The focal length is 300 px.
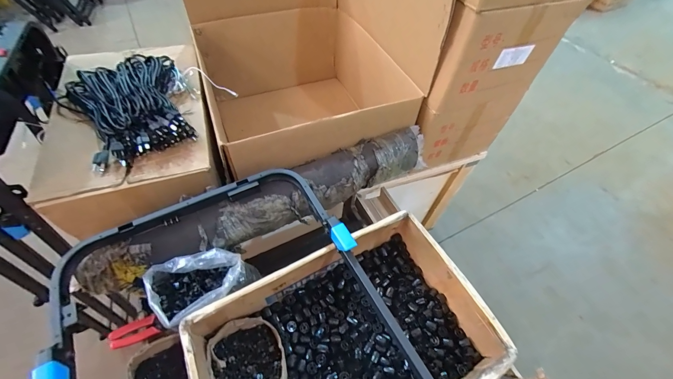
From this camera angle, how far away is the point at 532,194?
5.849 ft

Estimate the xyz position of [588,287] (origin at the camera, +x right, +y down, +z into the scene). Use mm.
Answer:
(1284, 501, 1505)

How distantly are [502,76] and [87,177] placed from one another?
39.61 inches

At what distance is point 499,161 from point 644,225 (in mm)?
840

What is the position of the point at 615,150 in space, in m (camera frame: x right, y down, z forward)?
(1.899, -0.266, 2.012)

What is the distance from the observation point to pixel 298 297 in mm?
681

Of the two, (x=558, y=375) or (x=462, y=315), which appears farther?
(x=558, y=375)

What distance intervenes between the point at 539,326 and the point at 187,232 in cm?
156.6

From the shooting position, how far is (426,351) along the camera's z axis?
0.624m

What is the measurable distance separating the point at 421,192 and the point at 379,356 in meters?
0.682

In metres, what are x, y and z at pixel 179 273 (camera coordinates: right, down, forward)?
(-0.324, 0.173, 0.612)

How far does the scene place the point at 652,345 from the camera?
140.3 cm

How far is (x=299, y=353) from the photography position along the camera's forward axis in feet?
2.051

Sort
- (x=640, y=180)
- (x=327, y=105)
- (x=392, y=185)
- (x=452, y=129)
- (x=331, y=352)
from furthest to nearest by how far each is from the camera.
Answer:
(x=640, y=180)
(x=327, y=105)
(x=392, y=185)
(x=452, y=129)
(x=331, y=352)

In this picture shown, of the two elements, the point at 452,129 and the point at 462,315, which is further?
the point at 452,129

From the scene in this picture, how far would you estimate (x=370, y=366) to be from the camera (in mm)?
607

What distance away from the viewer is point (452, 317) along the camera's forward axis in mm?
657

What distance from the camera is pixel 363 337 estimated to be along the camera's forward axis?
64.3cm

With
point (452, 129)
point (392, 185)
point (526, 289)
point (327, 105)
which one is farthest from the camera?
point (526, 289)

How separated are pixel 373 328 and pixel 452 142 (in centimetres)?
60.4

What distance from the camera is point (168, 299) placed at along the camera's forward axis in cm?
60.6

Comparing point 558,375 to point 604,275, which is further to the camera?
point 604,275

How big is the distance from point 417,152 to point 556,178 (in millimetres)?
1599
